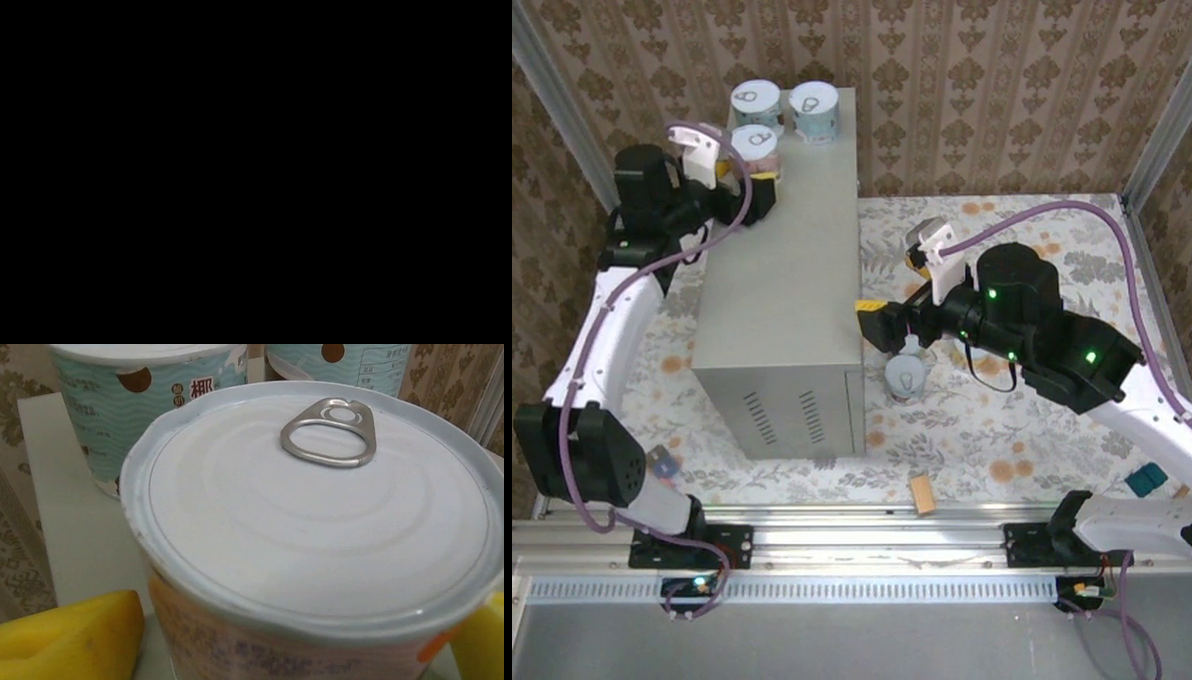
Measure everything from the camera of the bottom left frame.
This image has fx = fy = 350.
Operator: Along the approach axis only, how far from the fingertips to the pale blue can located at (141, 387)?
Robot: Looks like 1.7 in.
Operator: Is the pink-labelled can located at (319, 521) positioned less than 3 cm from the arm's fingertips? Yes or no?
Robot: no
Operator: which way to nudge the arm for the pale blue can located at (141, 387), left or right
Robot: That's left.
